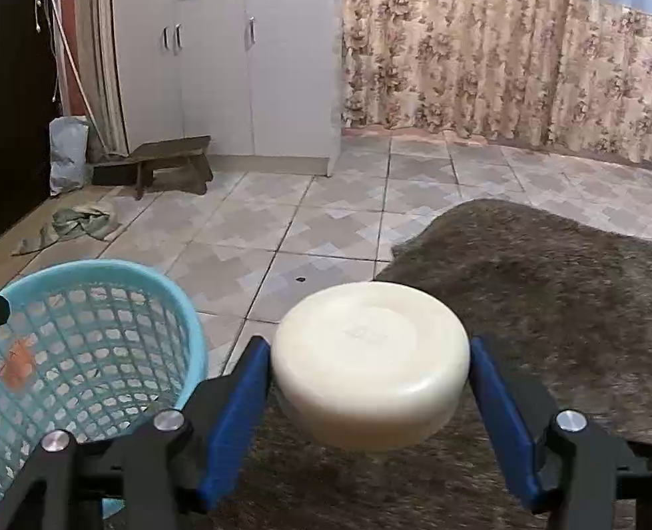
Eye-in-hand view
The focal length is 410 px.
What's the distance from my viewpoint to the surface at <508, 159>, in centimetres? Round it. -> Roughly 191 cm
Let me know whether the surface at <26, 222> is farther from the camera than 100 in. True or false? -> False
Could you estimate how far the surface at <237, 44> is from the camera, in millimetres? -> Roughly 1417 mm
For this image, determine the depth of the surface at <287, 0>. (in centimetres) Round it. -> Roughly 129 cm
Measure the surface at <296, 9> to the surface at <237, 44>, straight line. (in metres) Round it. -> Roughly 0.27 m
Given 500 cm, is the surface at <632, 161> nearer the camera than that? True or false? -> True
